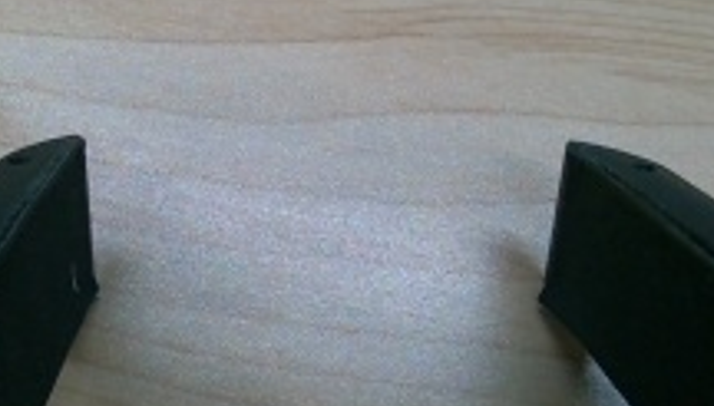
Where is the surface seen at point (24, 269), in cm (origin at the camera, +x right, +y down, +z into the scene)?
(-3.2, 0.7, 6.7)

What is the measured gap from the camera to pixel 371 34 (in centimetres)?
12.9

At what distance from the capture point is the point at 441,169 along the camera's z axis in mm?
119

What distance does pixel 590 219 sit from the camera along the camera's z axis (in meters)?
0.087

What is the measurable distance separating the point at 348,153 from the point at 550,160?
0.108 feet

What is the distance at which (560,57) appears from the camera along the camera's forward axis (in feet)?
0.431

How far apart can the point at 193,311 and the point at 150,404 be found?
1.4 cm

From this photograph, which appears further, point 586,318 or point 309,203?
point 309,203

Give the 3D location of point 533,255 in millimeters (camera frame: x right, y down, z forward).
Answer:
(26, 8, 114)

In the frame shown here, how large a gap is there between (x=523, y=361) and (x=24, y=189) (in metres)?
0.071

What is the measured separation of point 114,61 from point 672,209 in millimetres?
88

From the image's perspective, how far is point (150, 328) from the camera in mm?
101

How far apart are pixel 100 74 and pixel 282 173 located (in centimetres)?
3.6

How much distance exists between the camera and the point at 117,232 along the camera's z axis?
0.350 ft

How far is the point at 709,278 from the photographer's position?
7.0 centimetres

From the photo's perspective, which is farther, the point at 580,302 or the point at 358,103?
the point at 358,103

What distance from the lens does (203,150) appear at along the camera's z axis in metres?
0.114

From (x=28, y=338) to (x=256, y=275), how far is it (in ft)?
0.138

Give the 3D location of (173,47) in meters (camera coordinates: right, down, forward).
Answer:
(-0.032, -0.027, 0.122)

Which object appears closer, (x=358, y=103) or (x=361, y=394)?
(x=361, y=394)

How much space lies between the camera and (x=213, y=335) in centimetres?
10.2
